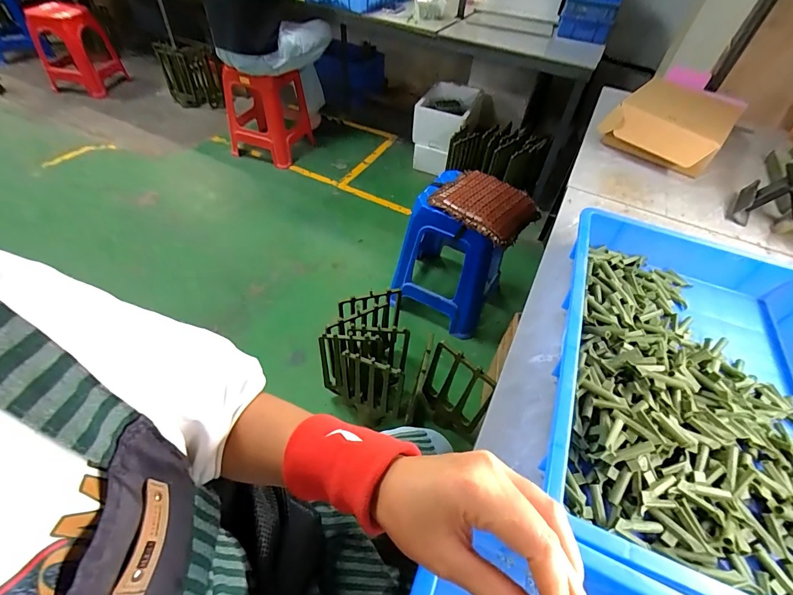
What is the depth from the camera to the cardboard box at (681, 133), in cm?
103.2
